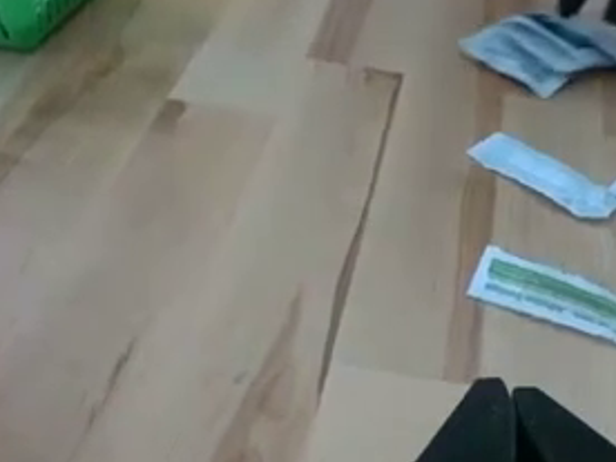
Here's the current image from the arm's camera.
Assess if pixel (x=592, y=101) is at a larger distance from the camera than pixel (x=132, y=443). Yes
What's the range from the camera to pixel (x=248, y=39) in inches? 13.1
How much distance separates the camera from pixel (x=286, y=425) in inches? 7.7
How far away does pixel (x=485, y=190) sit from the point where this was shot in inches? 10.3
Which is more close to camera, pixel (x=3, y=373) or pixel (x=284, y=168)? pixel (x=3, y=373)
